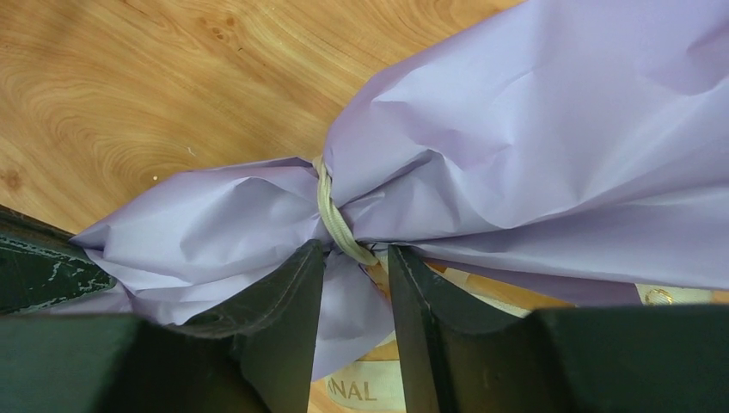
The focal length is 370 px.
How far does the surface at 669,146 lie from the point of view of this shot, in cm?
9.5 cm
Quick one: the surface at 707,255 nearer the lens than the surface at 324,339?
yes
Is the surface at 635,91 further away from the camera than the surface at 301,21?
no
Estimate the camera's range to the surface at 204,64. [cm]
22.9 cm
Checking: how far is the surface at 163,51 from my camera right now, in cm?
23.4 cm
